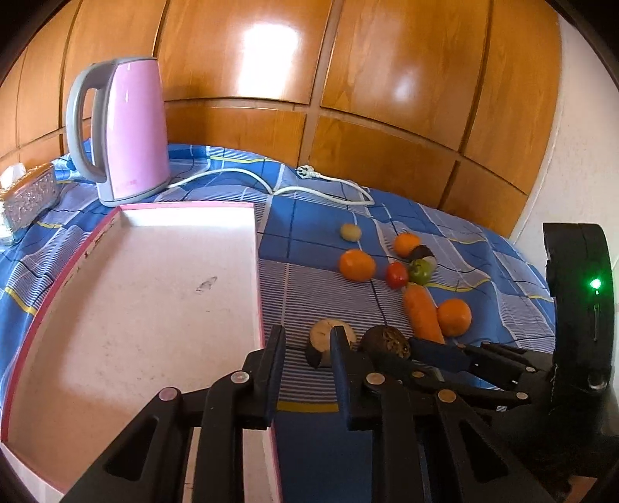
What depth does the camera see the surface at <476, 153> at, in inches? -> 18.0 in
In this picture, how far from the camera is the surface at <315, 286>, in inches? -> 9.2 in
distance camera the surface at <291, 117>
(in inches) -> 16.8 in
